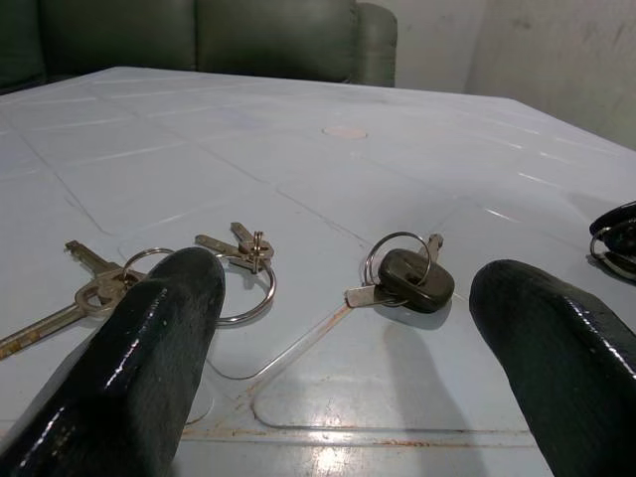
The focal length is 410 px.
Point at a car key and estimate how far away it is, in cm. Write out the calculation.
Pixel: (402, 267)
Edge pixels: (390, 251), (444, 305)
Size in pixels = √((444 - 390)² + (305 - 251)²) = 76 px
Real size ≈ 3.3 cm
Distance = focal length · real size / size in pixels = 410 · 3.3 / 76 = 17.8 cm
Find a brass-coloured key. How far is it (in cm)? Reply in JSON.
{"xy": [106, 288], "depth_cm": 15.9}
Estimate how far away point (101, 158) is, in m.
0.301
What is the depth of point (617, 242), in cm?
23.0
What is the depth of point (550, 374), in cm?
7.3
